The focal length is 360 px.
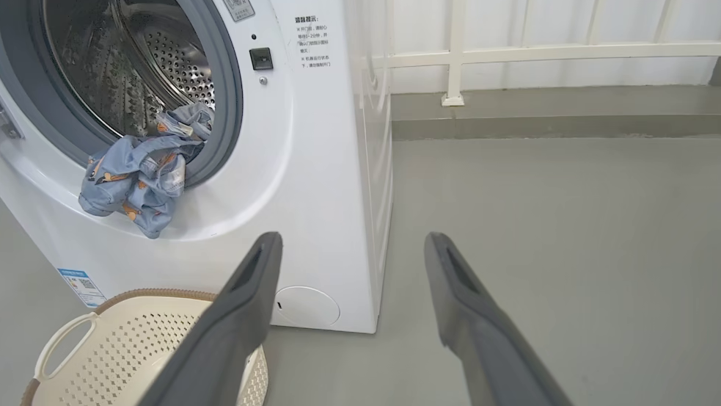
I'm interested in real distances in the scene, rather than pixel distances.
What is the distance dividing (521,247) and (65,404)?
0.787 meters

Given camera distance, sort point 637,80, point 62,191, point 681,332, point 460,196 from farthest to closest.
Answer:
1. point 637,80
2. point 460,196
3. point 681,332
4. point 62,191

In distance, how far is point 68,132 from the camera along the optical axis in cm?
46.0

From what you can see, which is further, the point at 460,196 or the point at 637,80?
the point at 637,80

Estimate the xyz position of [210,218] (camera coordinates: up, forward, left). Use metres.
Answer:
(-0.022, 0.494, 0.211)

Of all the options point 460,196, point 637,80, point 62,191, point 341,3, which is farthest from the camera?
point 637,80

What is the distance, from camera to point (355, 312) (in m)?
0.553

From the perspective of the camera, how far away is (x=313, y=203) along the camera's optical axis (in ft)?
1.419

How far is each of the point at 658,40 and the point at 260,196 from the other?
3.867ft

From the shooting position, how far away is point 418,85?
1.184m

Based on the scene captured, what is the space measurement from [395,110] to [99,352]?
3.121ft

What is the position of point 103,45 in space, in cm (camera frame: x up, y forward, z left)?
(29.9, 63.0, 48.8)

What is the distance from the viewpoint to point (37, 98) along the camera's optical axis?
1.415ft

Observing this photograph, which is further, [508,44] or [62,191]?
[508,44]

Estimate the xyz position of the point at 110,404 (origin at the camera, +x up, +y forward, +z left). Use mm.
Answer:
(-311, 535, 385)

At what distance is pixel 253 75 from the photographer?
1.202 feet

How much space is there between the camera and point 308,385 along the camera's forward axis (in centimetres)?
54.8

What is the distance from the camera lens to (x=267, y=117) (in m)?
0.392

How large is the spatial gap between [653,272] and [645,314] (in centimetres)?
10.7

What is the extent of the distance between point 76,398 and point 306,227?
0.411m

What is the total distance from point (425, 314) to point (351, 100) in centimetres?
41.8

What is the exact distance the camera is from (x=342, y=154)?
386mm

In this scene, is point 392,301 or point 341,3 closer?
point 341,3
